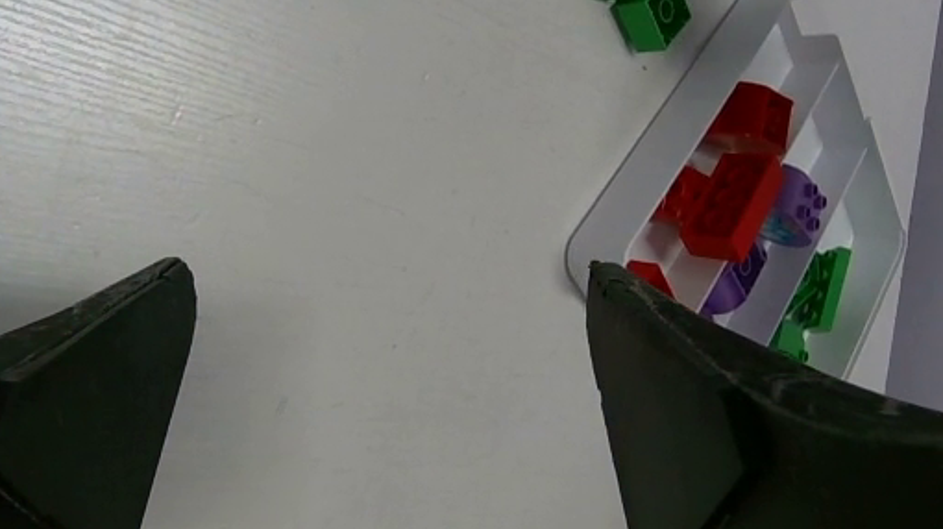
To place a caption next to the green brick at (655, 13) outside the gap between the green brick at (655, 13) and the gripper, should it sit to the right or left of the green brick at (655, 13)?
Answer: right
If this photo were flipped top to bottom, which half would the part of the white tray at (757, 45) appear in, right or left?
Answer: right
